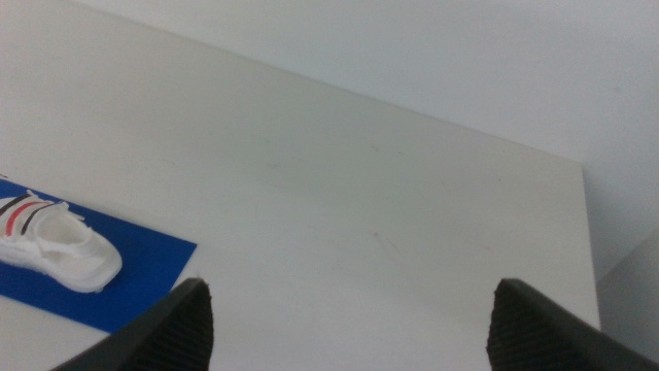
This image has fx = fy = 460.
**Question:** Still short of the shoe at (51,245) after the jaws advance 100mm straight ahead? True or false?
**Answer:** True

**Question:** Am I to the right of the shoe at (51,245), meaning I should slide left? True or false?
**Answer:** True

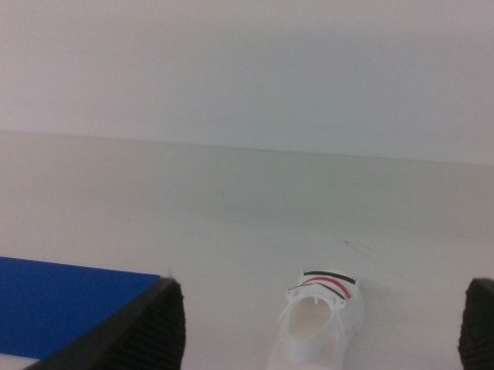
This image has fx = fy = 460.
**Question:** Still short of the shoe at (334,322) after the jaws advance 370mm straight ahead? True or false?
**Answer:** False

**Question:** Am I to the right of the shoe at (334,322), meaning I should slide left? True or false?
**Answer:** False

